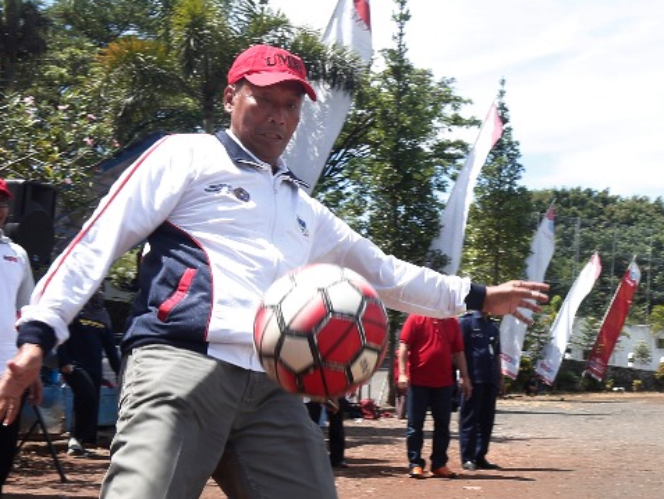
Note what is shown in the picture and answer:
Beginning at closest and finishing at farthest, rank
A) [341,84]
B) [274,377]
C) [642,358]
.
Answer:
1. [274,377]
2. [341,84]
3. [642,358]

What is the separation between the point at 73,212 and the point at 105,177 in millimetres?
574

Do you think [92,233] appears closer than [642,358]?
Yes

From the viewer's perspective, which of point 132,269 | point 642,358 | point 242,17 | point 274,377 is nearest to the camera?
point 274,377

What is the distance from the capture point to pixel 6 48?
24048 millimetres

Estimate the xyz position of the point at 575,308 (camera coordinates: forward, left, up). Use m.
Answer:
(33.06, -6.25, -1.51)

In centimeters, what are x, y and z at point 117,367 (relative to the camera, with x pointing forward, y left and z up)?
(1621, 257, -144)

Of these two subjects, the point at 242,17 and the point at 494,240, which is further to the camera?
the point at 494,240

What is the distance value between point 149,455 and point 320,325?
59 cm

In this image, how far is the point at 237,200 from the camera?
12.9 ft

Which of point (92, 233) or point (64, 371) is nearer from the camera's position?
point (92, 233)

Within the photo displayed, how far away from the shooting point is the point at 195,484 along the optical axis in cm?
367

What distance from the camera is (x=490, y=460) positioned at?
1602 centimetres

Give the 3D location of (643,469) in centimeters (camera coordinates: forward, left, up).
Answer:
(1495, -366, -258)

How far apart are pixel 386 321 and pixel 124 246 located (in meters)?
0.79

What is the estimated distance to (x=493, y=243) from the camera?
45.0 m

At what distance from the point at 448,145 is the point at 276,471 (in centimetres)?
3072

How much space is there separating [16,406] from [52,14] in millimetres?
35734

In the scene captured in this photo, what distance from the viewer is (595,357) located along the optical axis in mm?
38292

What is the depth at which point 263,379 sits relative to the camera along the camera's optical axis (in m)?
3.78

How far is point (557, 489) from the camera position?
1229 cm

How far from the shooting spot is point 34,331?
3.81 meters

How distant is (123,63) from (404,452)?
9653 mm
